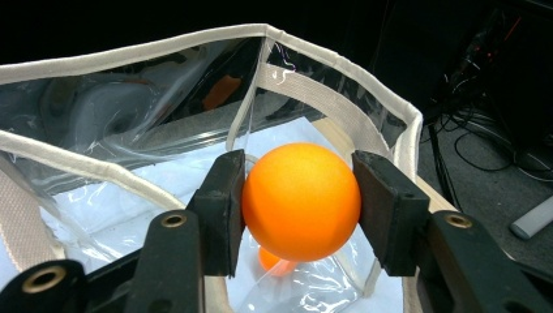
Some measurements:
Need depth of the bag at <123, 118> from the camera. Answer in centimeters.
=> 22.7
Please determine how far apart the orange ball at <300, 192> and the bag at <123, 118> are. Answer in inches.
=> 7.7
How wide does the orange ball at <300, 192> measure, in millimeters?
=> 38
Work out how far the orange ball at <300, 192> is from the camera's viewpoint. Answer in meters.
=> 0.086
